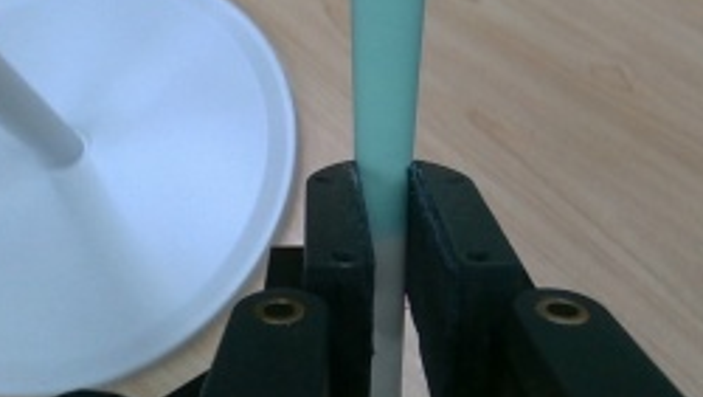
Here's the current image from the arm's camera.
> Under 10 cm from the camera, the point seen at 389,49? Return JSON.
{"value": true}
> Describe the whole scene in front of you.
Two black gripper fingers are closed around a slender object that is teal in its upper part and whitish lower down. On the left is a white disc-shaped base with a pale rod standing at its middle. Everything is seen against a light brown wood-grain surface.
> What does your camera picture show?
My black gripper is holding a long teal and whitish object above a light wood-grain surface, next to a round white base with a rod rising from it.
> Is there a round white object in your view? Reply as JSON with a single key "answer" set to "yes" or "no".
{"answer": "yes"}
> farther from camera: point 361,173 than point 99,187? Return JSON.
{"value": false}
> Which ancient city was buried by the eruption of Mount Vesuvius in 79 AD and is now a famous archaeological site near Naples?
It was Pompeii.
